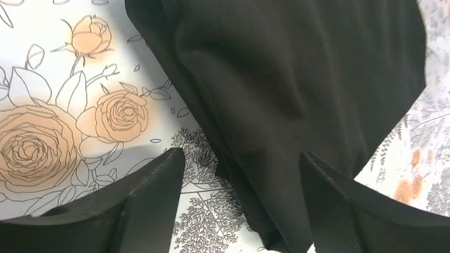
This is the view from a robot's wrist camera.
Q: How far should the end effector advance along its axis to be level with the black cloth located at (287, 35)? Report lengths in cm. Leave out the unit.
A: 7.1
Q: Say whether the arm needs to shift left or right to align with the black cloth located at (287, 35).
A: right
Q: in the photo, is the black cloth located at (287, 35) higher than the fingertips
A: yes
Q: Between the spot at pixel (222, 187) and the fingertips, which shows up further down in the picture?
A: the spot at pixel (222, 187)
